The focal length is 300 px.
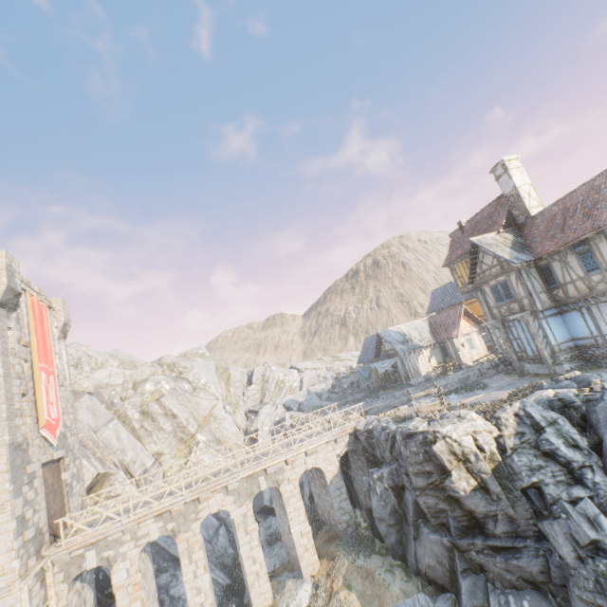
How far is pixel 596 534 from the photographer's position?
10.5 metres

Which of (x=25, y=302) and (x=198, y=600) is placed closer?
(x=198, y=600)

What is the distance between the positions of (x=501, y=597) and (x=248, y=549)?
12.2 meters

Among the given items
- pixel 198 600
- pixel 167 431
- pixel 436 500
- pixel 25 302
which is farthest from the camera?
pixel 167 431

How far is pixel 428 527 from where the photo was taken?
14.6 metres

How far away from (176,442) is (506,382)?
2997cm

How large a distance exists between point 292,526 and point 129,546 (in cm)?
870

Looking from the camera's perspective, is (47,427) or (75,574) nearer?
(75,574)

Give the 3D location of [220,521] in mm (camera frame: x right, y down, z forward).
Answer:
(-7387, 19375, 27016)

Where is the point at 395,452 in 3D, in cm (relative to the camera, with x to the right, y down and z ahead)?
(509, 831, 1688)

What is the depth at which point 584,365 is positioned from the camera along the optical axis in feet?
58.0

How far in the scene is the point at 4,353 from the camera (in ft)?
47.1

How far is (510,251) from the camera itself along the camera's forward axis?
19.9 metres

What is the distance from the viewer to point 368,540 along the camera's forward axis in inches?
731

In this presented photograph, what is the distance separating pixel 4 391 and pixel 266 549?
20.7 meters

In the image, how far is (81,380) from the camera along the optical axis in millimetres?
28375

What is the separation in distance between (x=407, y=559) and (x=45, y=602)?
1708 cm

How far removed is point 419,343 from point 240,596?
26.2 metres

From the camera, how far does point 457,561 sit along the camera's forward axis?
13266 mm

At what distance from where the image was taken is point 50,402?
57.6 ft

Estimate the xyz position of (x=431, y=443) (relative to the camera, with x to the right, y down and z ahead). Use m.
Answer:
(6.08, 6.67, 14.48)

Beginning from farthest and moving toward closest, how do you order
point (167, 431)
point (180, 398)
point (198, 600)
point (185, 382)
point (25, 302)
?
point (185, 382) → point (180, 398) → point (167, 431) → point (25, 302) → point (198, 600)

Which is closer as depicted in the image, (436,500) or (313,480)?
(436,500)
